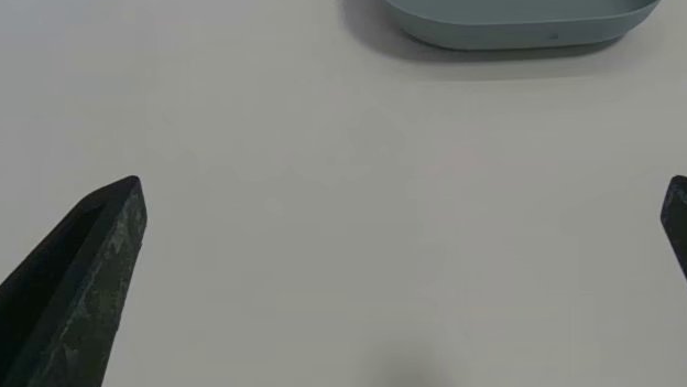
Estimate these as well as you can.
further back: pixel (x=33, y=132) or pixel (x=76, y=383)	pixel (x=33, y=132)
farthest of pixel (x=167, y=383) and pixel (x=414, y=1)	pixel (x=414, y=1)
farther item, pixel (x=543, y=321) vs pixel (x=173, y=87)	pixel (x=173, y=87)
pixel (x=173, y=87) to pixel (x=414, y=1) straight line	12.0 cm
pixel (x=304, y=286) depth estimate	22.1 cm
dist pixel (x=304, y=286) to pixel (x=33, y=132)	13.7 cm
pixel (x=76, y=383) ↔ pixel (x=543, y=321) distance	15.2 cm
